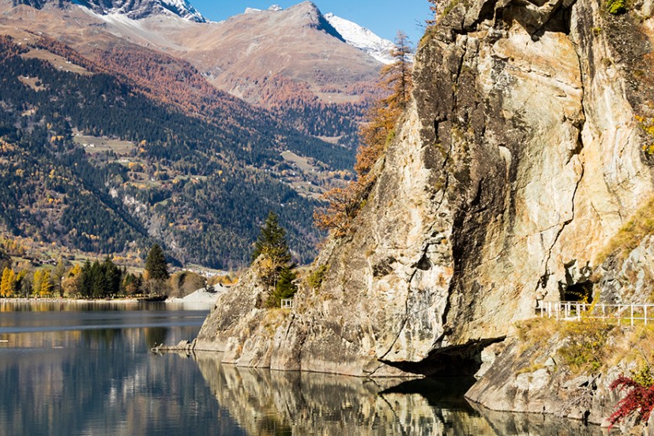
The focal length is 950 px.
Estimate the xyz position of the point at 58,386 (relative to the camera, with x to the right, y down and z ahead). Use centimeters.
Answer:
(-2237, 1407, 7973)

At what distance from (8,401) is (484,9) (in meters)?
44.9

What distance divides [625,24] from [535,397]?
24386 mm

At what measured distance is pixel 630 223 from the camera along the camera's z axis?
5974 centimetres

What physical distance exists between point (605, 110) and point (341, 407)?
26715mm

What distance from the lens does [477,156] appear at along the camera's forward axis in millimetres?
68355

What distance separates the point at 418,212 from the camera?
69676mm

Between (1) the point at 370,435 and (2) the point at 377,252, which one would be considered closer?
(1) the point at 370,435

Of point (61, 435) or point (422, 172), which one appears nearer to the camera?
point (61, 435)

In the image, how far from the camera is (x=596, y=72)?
6250 cm

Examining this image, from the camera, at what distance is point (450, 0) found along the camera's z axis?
2873 inches

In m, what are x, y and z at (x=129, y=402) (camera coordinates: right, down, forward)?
(-14.61, 13.71, 70.82)

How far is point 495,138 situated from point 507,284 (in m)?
10.6

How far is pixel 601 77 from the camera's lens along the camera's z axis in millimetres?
62010

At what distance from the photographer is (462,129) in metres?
69.4

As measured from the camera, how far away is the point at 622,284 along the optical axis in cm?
5665

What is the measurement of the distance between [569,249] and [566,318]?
9.13 meters

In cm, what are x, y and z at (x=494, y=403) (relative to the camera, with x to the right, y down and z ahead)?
(1061, 1176, 5973)

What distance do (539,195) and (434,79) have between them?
11735 millimetres

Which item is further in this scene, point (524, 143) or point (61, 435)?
point (524, 143)

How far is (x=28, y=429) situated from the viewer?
5853 cm
